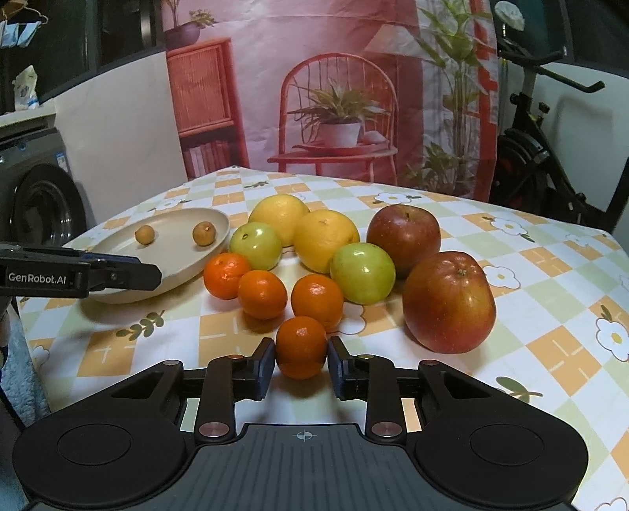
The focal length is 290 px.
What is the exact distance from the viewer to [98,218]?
1162 millimetres

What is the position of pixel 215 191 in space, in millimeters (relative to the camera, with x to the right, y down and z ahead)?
(-164, -159, 528)

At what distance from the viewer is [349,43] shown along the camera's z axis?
720 mm

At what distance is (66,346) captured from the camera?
7.91 inches

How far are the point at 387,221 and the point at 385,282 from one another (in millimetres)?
56

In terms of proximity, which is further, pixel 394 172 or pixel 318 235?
pixel 394 172

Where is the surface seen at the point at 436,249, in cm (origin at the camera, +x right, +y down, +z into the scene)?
(11.1, -2.1, 22.1)

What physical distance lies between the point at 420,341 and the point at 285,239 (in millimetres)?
165

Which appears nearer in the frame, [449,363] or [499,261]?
[449,363]

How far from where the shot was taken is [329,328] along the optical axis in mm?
195

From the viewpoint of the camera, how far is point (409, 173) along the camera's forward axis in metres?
1.008

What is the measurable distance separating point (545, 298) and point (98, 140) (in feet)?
4.916

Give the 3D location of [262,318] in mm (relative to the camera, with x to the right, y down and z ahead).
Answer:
(-28, 32, 209)

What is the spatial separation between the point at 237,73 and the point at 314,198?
0.618 m

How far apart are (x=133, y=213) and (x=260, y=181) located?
25.7cm

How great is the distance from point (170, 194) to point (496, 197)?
1.324 metres

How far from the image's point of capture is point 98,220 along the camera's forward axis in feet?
3.829

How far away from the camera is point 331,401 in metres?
0.156

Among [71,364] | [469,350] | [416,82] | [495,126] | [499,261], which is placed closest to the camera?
[469,350]

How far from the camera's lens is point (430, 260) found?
0.173 meters

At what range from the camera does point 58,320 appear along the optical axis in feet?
0.762

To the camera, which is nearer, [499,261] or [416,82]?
[499,261]

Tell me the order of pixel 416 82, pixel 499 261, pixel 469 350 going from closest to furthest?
pixel 469 350 < pixel 499 261 < pixel 416 82
